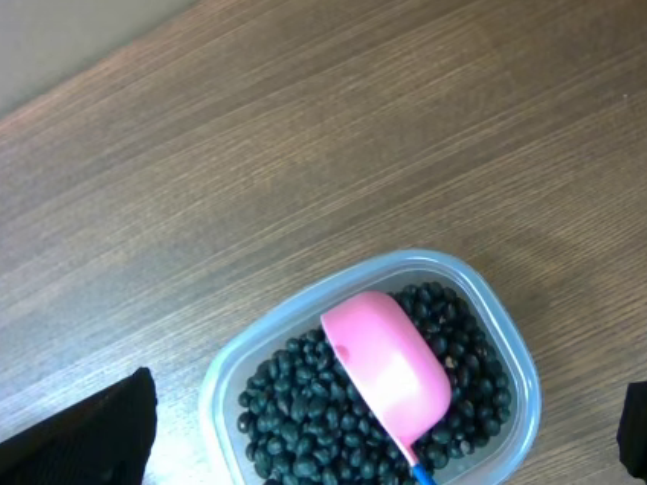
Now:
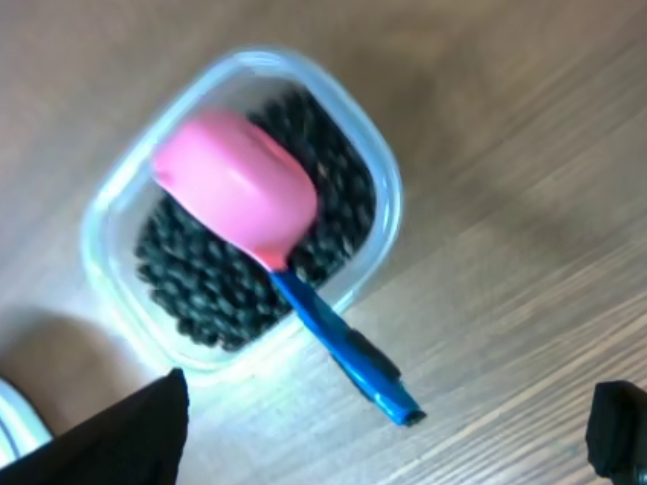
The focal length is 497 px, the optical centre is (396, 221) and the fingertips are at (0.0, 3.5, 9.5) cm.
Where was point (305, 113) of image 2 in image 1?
[447, 308]
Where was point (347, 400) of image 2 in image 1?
out of view
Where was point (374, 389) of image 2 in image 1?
out of view
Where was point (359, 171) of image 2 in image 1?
[488, 374]
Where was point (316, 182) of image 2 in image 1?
[449, 378]
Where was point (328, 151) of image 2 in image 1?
[459, 347]
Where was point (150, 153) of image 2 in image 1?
[302, 311]
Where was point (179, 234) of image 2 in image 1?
[297, 392]
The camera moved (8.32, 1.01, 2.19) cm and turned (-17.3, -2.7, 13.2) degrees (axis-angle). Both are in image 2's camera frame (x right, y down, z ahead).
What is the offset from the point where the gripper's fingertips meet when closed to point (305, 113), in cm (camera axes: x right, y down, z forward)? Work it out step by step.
Match in image 1: (447, 308)
Lens distortion: small
With the camera's turn undone = (447, 308) rotated by (17.3, 2.7, -13.2) degrees = (472, 141)
Shift in x = 472 - 305 = 167 px
Pixels from centre = 472 - 396 = 76 px
Depth = (focal length * move right - pixels from centre * move ahead) / shift = (497 * 8.32 - 76 * 2.19) / 167 = (4135.04 - 166.44) / 167 = 3968.6 / 167 = 23.8 cm
Right of the camera = (x - centre x) * depth / focal length = (305 - 396) * 23.8 / 497 = -4.4 cm
Down from the camera = (y - centre y) * depth / focal length = (113 - 221) * 23.8 / 497 = -5.2 cm
From the fingertips = (right, down, depth) - fingertips = (-4.4, -5.2, 23.8) - (0.0, 3.5, 9.5) = (-4.4, -8.7, 14.3) cm
Would closing now pinch that exact spot? no
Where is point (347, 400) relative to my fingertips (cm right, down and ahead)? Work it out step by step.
Match in image 1: out of view, so can't triangulate
Depth by eye ≈ 29.7 cm
Right of the camera = (x - centre x) * depth / focal length = (347 - 396) * 29.7 / 497 = -2.9 cm
Down from the camera = (y - centre y) * depth / focal length = (400 - 221) * 29.7 / 497 = 10.7 cm
From the fingertips = (right, down, depth) - fingertips = (-2.9, 10.7, 29.7) - (0.0, 3.5, 9.5) = (-2.9, 7.2, 20.2) cm
Would closing now pinch that exact spot? no
